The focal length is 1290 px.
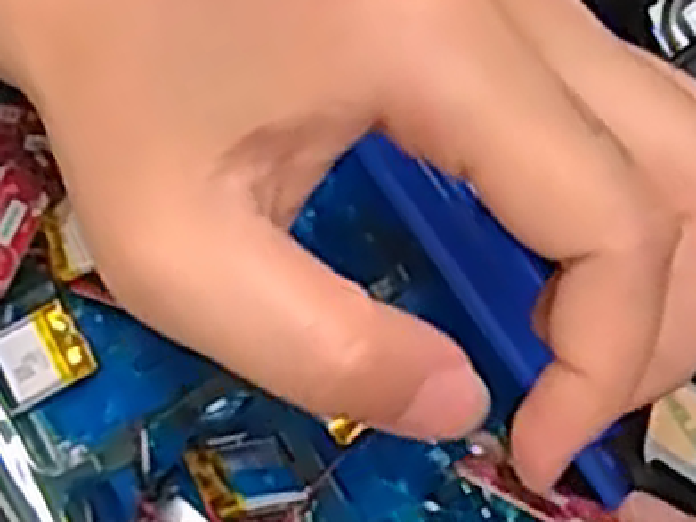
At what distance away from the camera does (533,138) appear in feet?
0.562

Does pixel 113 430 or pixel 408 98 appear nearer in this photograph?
pixel 408 98

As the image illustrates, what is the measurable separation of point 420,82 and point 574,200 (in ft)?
0.084

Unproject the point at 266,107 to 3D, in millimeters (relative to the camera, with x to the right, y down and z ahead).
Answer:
(-12, -22, 182)

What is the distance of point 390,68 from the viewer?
0.564 feet

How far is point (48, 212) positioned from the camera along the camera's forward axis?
293 mm

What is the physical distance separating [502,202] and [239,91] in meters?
0.041

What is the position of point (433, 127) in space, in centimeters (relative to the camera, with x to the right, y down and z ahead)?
(1.1, -1.8, 17.3)

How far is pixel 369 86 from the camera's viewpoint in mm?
174

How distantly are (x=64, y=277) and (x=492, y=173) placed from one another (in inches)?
5.96

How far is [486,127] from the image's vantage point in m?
0.171

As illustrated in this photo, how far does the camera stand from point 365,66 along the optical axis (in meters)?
0.174

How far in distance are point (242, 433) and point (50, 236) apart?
0.063m

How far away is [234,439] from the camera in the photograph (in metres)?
0.287

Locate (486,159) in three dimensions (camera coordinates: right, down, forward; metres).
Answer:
(0.018, -0.013, 0.172)

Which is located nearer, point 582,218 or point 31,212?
point 582,218

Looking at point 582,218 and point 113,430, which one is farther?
point 113,430

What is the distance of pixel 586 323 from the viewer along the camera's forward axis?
0.178 metres

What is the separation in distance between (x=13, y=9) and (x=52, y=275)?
3.82 inches

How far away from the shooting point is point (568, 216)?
0.563ft
